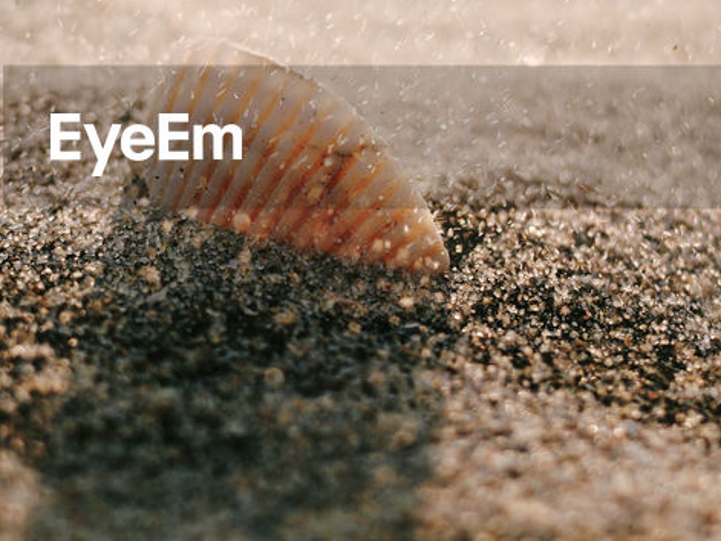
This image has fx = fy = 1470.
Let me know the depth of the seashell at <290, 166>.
Estimated at 16.7 centimetres.
